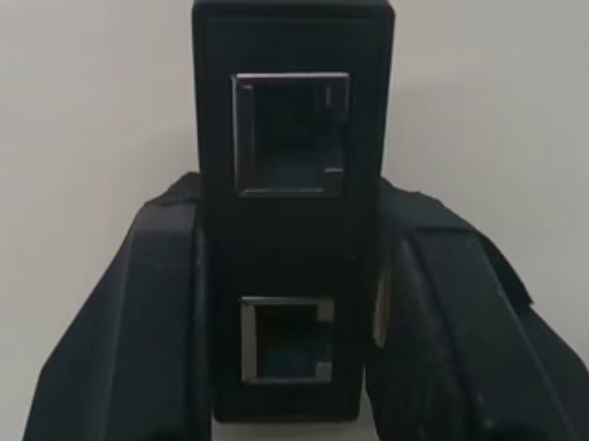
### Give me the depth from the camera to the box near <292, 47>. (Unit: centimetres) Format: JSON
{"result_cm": 7.4}

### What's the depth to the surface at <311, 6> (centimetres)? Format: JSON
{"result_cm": 7.3}

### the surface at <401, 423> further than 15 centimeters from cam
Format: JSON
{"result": false}

